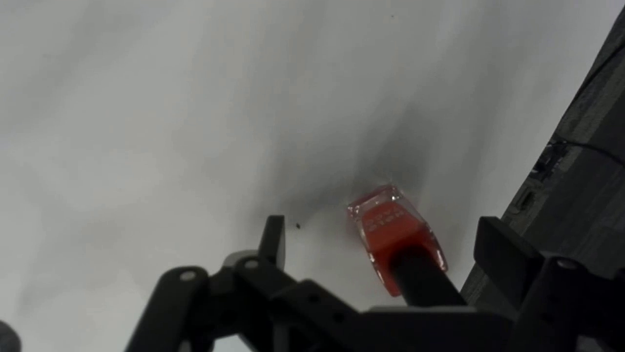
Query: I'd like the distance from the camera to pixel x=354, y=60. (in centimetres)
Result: 16.0 centimetres
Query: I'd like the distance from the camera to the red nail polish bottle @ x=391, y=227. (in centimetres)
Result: 15.6 centimetres
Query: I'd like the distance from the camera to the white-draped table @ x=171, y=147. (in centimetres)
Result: 16.5 centimetres
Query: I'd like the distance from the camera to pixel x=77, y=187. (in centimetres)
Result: 16.8 centimetres
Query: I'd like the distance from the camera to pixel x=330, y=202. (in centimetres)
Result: 18.4 centimetres
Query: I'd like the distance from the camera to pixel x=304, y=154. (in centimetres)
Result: 17.3 centimetres
